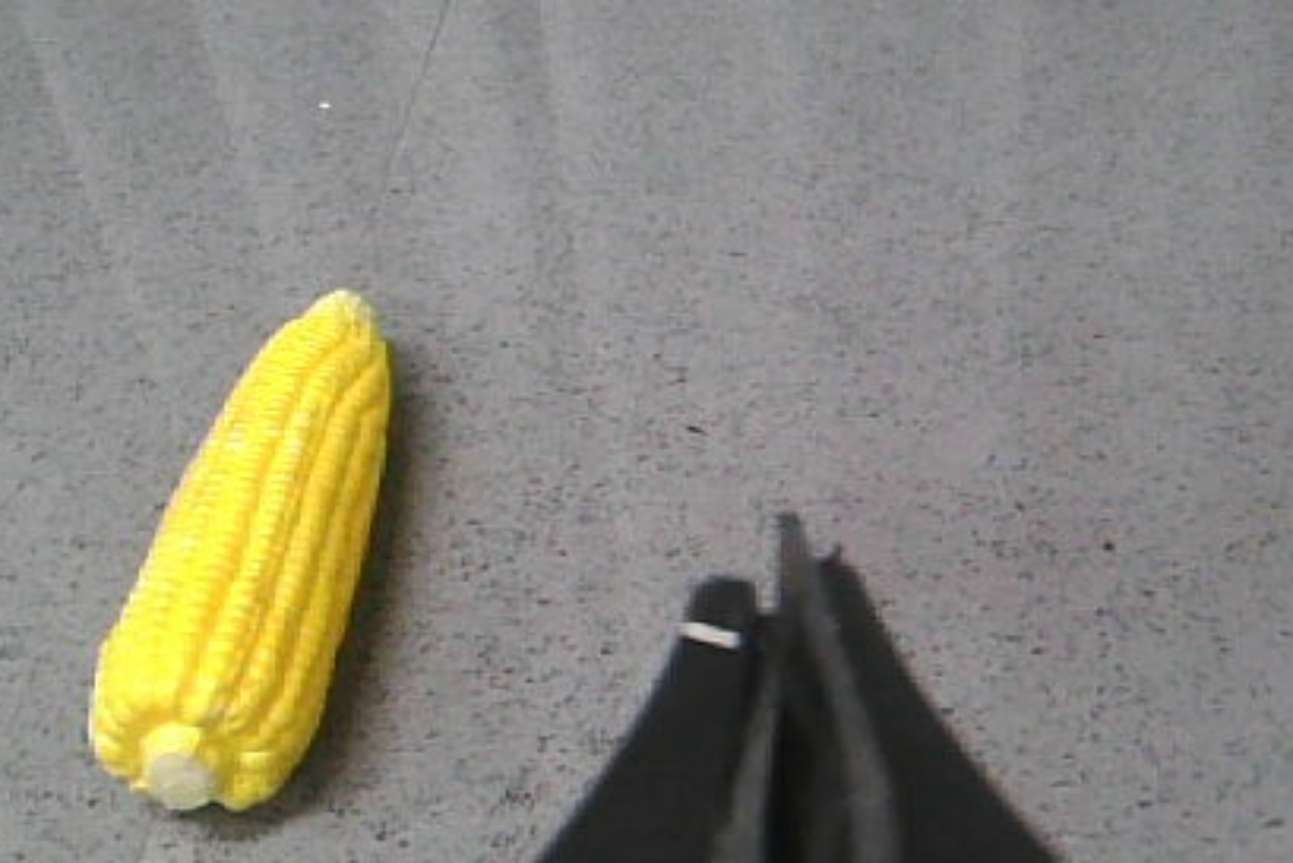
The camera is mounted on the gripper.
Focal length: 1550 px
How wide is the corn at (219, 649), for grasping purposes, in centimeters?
About 4.9cm across.
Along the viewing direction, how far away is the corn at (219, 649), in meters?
It's 0.344m away.
